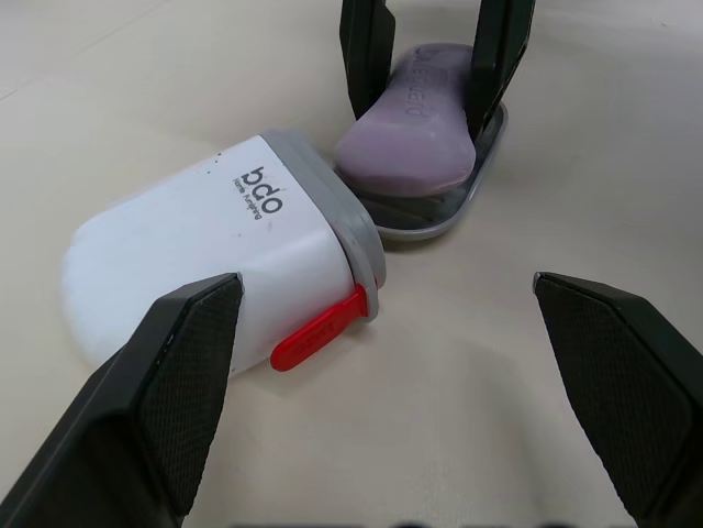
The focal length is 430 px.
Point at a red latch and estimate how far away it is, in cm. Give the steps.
Location: (331, 323)
Edges: (273, 367), (366, 297)
Span in pixels = √((366 - 273)² + (367 - 297)²) = 116 px
Real span ≈ 3.1 cm
Distance = focal length · real span / span in pixels = 430 · 3.1 / 116 = 11.5 cm
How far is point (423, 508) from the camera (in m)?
0.10
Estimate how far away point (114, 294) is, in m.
0.11
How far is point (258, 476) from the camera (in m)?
0.10
